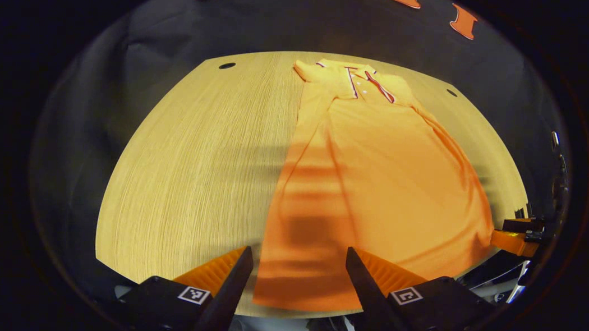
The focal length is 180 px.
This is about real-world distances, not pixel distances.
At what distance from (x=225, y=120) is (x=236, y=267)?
265 millimetres

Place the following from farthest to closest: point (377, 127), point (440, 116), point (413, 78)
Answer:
point (413, 78)
point (440, 116)
point (377, 127)

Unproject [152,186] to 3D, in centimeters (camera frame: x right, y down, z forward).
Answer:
(-21.5, 3.1, 20.8)

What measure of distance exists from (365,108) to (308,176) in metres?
0.212

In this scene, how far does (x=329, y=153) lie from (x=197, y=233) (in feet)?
0.674

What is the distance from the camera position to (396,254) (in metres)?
0.154

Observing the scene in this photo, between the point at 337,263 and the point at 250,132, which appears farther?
the point at 250,132

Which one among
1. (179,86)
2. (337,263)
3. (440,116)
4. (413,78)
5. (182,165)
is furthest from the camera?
(413,78)

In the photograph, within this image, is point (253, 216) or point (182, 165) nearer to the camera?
point (253, 216)

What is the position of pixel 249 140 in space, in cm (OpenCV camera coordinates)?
(-6.6, -4.3, 26.0)

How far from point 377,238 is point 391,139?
182 millimetres

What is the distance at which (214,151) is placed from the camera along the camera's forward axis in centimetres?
24.7

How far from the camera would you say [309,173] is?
0.724 feet

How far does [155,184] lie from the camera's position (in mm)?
210

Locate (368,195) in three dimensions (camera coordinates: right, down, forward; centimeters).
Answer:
(8.9, 4.0, 20.1)

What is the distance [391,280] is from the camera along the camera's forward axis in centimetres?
7.7

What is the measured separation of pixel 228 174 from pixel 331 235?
0.497ft

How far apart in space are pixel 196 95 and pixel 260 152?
0.277m

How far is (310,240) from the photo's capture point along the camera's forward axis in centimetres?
17.0

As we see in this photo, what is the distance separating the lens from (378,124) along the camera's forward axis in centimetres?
28.4

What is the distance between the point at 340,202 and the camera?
0.644ft

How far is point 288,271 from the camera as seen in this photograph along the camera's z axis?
150mm
